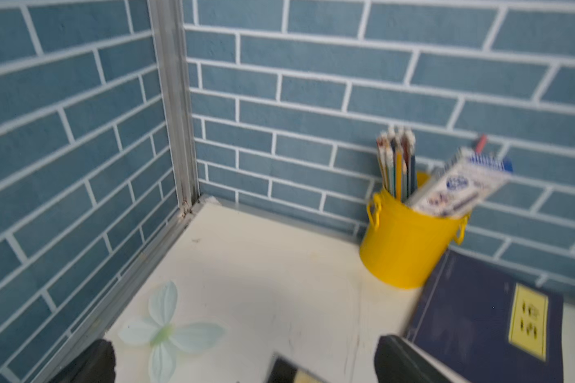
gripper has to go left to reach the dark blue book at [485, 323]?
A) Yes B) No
B)
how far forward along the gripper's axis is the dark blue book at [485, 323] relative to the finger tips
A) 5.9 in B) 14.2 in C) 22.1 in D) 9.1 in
A)
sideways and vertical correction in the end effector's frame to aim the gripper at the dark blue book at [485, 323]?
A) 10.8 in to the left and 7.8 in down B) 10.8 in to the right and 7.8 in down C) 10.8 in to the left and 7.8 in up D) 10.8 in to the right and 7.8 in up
B)
